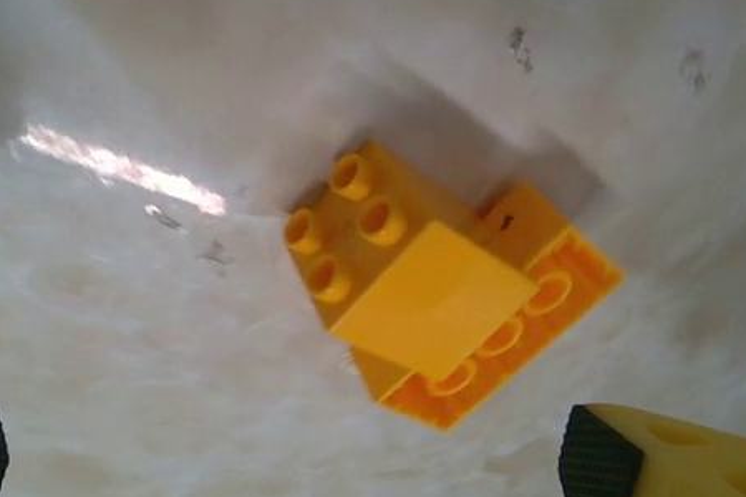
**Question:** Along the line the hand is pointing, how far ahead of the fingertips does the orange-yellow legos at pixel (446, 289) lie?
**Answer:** About 4.0 centimetres.

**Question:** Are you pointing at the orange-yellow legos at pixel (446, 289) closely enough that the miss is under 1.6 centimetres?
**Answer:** Nope.

